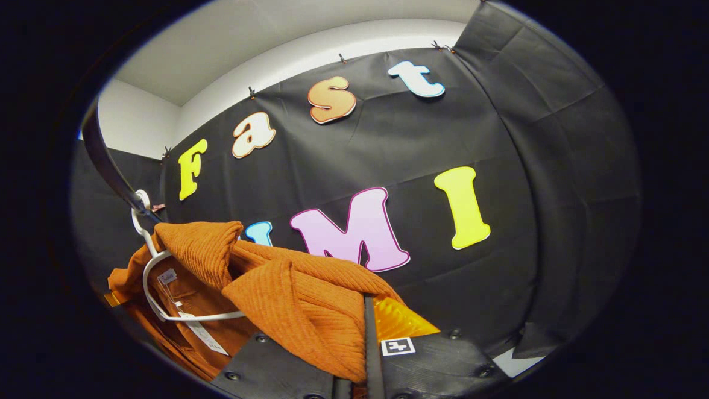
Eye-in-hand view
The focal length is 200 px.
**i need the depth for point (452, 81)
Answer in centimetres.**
64.2 cm

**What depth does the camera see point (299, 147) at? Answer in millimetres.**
680 mm

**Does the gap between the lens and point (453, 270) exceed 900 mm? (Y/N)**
N

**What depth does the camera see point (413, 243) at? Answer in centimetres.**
55.4 cm

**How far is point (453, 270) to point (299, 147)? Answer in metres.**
0.728 m

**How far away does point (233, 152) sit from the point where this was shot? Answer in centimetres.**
72.6 cm

